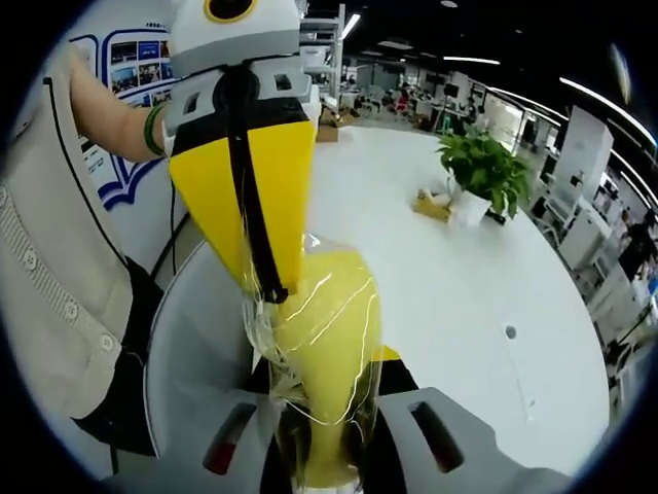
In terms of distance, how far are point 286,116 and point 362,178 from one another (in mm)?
858

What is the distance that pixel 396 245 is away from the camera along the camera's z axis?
0.59m

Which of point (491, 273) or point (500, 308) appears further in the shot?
point (491, 273)

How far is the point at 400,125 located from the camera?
16.094 feet

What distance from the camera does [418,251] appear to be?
571 mm

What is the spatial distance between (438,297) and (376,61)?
20.784 ft

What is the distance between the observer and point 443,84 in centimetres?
399.1

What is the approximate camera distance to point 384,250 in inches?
22.49

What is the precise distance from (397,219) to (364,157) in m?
0.53

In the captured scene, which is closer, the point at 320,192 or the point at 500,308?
the point at 500,308

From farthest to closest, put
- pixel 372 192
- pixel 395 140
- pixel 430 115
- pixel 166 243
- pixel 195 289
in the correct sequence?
pixel 430 115 > pixel 166 243 > pixel 395 140 > pixel 372 192 > pixel 195 289

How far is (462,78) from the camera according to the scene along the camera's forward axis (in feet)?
11.78

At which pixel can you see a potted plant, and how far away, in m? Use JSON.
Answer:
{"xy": [480, 169], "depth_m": 0.485}

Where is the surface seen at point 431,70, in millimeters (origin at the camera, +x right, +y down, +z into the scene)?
(2624, -4510, 3850)

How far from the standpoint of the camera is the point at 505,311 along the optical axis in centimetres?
41.7

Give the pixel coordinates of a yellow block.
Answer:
(328, 349)

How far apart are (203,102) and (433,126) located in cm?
636.3

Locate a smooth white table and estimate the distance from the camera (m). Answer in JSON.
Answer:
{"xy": [453, 298], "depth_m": 0.457}

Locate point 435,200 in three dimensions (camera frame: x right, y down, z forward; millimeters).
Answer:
(350, -145, 656)

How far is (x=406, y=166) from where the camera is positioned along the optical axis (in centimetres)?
101.2
